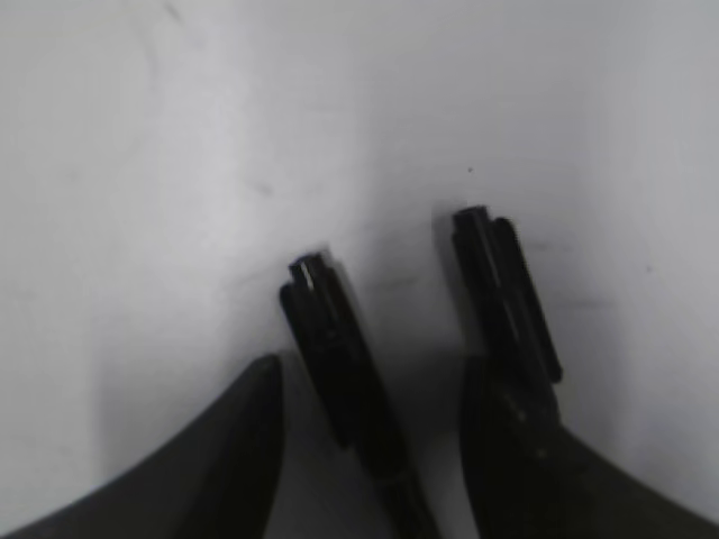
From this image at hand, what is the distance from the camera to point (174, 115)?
11.3cm

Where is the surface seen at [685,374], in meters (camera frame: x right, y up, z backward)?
(0.072, -0.028, -0.124)

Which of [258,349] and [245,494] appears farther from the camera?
[258,349]

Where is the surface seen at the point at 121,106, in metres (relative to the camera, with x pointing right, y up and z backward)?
(-0.048, 0.029, -0.113)

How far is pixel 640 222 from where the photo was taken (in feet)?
0.391

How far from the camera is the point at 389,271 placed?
0.389ft

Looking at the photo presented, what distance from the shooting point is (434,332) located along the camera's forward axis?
121 millimetres

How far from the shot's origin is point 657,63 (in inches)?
4.54

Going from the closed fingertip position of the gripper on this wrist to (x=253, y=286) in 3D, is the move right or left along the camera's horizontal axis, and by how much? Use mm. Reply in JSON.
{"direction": "left", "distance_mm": 25}

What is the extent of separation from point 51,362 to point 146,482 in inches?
2.32

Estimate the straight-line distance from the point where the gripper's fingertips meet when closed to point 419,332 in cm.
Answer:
2.0

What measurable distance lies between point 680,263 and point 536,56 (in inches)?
2.14

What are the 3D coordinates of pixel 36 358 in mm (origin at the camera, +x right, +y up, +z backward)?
(-68, -23, -118)

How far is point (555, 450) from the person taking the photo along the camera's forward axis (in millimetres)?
81

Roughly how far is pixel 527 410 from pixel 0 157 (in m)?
0.112

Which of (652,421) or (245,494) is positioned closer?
(245,494)

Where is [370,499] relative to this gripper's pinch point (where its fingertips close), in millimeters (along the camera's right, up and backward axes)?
(0, -21, -5)

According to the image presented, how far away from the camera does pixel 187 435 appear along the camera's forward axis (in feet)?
0.281

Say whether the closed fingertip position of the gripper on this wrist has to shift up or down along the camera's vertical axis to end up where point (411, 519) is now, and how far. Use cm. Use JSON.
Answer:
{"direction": "down", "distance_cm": 2.4}

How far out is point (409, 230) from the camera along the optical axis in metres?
0.118

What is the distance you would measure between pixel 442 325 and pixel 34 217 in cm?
8.8

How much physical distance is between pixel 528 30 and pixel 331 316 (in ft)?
0.233

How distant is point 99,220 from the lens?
11.5cm

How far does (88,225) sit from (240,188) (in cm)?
3.2

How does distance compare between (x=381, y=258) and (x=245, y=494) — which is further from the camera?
(x=381, y=258)
